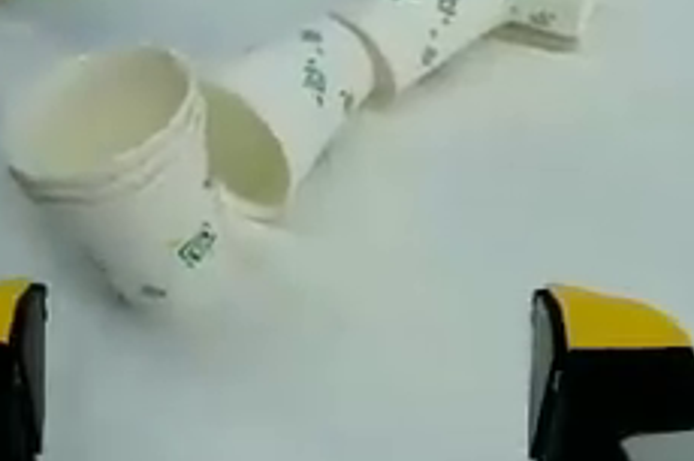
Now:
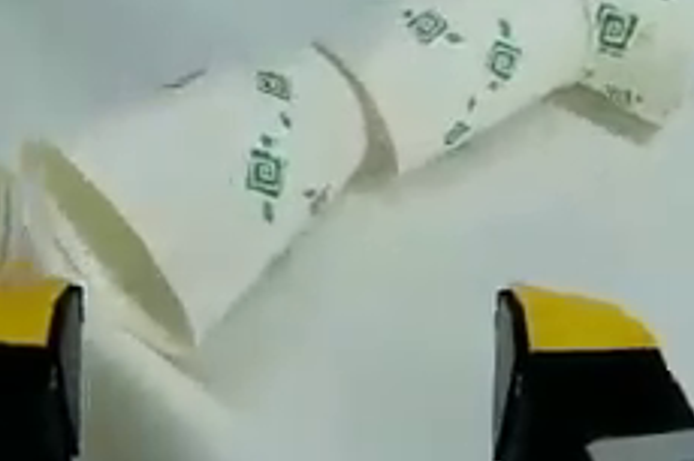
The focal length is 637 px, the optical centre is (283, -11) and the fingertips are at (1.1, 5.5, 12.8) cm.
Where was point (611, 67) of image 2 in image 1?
[526, 1]
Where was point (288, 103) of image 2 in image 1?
[321, 44]
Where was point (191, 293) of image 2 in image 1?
[291, 157]
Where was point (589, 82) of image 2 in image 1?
[517, 18]
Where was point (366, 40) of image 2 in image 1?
[360, 6]
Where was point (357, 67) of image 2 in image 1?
[359, 23]
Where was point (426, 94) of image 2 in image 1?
[404, 33]
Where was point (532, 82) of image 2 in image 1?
[474, 21]
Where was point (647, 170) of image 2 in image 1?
[569, 69]
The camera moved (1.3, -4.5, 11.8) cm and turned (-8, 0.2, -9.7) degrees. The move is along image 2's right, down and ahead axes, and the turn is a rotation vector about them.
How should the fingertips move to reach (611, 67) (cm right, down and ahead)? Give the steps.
Match in image 1: (526, 1)
Lens distortion: large, but it mostly cancels out here
Corrected for the turn = (526, 1) rotated by (8, -0.2, 9.7) degrees = (526, -47)
Disparity in y = -47 - 67 = -114 px
Pixels from centre = -47 - (-11) = -36 px
Depth = (focal length * move down - pixels from centre * move ahead) / disparity = (637 * (-4.5) - (-36) * 11.8) / (-114) = (-2866.5 - (-424.8)) / (-114) = -2441.7 / (-114) = 21.4 cm
Right of the camera ~ 12.2 cm
Down from the camera ~ 2.9 cm
From the fingertips = (right, down, depth) - fingertips = (12.2, 2.9, 21.4) - (1.1, 5.5, 12.8) = (11.1, -2.6, 8.6) cm
Between the fingers? no
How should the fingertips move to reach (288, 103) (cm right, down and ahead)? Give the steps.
Match in image 1: (321, 44)
Lens distortion: small
Corrected for the turn = (321, 44) rotated by (8, -0.2, 9.7) degrees = (316, -39)
Disparity in y = -39 - 103 = -142 px
Pixels from centre = -39 - (-11) = -28 px
Depth = (focal length * move down - pixels from centre * move ahead) / disparity = (637 * (-4.5) - (-28) * 11.8) / (-142) = (-2866.5 - (-330.4)) / (-142) = -2536.1 / (-142) = 17.9 cm
Right of the camera = (x - centre x) * depth / focal length = (288 - 283) * 17.9 / 637 = 0.1 cm
Down from the camera = (y - centre y) * depth / focal length = (103 - (-11)) * 17.9 / 637 = 3.2 cm
From the fingertips = (right, down, depth) - fingertips = (0.1, 3.2, 17.9) - (1.1, 5.5, 12.8) = (-1.0, -2.3, 5.1) cm
Between the fingers? no
